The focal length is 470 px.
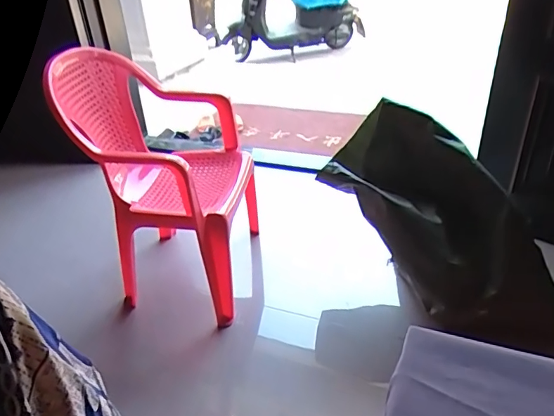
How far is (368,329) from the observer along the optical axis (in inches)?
65.61

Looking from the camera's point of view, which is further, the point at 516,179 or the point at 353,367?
the point at 353,367

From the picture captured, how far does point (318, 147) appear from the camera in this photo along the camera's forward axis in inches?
113.86

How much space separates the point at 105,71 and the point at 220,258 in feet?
2.045

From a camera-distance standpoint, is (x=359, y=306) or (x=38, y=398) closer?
(x=38, y=398)

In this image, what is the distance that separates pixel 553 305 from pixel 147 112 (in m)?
2.160

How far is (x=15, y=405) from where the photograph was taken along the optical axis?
0.749 feet

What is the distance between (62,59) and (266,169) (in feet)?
4.131

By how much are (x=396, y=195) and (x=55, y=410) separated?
3.554ft

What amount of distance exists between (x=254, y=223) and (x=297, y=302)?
0.503 meters

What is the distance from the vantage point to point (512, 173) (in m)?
1.441

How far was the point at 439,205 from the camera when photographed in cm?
116.6

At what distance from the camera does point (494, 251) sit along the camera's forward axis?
3.740ft

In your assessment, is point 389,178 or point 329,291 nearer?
point 389,178

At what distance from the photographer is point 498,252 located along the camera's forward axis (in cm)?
114.3

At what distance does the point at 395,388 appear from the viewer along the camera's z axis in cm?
47.8

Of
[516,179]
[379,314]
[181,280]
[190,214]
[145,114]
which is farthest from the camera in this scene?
[145,114]

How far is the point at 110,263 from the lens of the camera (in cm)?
216.7

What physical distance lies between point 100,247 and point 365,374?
1.309 metres

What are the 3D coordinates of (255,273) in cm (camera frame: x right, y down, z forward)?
(-8.7, 26.3, 189.9)

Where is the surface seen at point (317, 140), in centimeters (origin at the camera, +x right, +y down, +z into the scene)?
(25.1, -41.7, 291.2)

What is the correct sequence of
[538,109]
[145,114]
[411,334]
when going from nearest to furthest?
1. [411,334]
2. [538,109]
3. [145,114]

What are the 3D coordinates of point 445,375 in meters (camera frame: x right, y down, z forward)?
(0.174, 0.174, 0.486)
